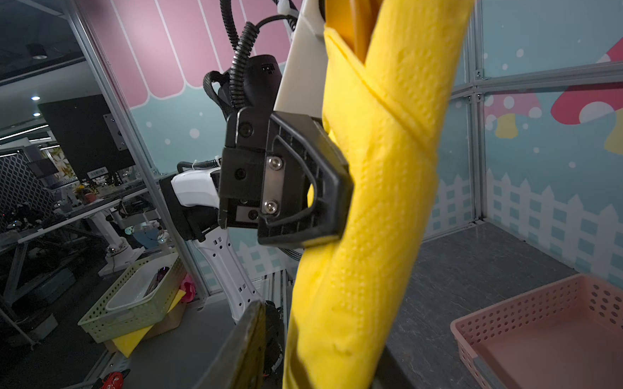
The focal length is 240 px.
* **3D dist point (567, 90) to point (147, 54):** 102.6 cm
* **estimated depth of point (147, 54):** 61.5 cm
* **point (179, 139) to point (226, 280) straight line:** 44.6 cm
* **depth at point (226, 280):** 47.1 cm
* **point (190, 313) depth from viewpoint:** 79.0 cm
